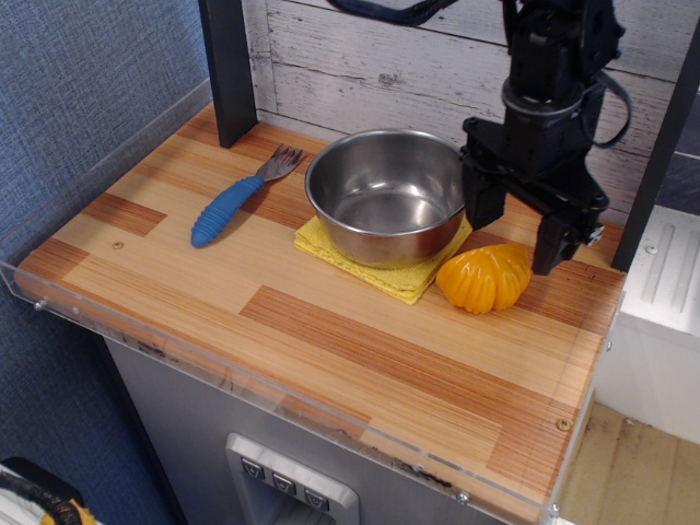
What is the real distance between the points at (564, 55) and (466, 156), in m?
0.103
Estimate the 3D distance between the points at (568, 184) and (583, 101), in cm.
4.3
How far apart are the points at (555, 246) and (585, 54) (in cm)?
10.9
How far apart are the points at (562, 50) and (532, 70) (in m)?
0.020
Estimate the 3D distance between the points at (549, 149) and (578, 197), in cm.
2.9
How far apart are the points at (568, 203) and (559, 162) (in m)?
0.024
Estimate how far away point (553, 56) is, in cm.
30.9
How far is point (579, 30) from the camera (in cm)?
31.0
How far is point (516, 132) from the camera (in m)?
0.353
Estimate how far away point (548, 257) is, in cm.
38.0
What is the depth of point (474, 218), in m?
0.424
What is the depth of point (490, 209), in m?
0.428
